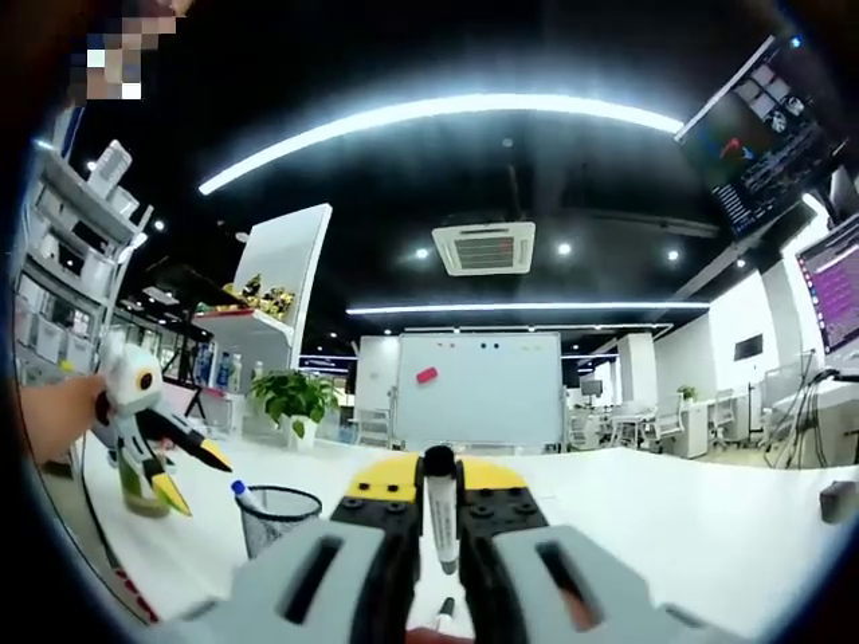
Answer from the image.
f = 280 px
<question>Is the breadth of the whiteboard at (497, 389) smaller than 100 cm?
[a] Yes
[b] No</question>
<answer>a</answer>
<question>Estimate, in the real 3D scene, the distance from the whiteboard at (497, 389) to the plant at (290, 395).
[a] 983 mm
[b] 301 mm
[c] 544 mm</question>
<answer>a</answer>
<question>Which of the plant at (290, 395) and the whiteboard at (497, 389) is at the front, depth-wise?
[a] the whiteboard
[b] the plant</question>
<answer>b</answer>
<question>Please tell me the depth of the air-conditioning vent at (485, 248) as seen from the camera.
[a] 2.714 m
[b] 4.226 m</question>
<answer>a</answer>
